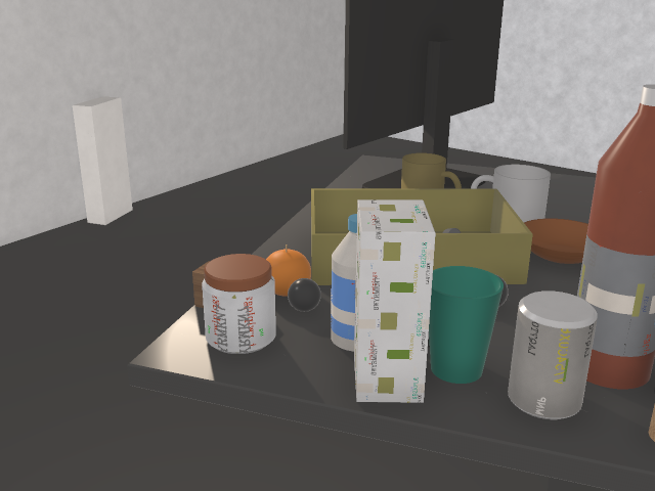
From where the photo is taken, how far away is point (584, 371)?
69.3cm

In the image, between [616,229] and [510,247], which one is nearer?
[616,229]

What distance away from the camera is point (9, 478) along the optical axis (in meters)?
1.761

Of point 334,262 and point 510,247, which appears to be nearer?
point 334,262

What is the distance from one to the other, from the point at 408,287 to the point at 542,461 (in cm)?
20.5

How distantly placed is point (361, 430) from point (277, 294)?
0.269 m

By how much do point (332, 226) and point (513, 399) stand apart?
510 mm

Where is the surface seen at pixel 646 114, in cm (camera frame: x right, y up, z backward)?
(30.4, 12.5, -67.8)

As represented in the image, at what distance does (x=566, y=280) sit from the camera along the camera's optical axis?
1.005 meters

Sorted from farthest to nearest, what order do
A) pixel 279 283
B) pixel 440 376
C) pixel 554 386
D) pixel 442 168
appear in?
pixel 442 168 > pixel 279 283 > pixel 440 376 > pixel 554 386

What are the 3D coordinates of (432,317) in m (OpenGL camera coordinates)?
(0.110, -0.076, -0.749)

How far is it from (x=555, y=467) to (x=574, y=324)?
0.135m

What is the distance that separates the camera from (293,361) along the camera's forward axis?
2.635 ft

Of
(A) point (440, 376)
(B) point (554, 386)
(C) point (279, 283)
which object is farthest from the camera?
(C) point (279, 283)

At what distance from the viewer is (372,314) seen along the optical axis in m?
0.692

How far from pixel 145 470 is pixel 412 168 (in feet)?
3.634

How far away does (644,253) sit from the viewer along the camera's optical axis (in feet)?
2.285

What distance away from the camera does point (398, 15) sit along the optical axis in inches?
46.75

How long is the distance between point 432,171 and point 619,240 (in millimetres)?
490

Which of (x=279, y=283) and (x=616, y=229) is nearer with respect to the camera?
(x=616, y=229)

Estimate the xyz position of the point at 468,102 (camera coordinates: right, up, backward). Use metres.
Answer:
(0.287, 0.291, -1.449)

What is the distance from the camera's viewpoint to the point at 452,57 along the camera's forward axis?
1306 millimetres

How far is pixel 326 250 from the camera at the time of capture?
96.6 centimetres
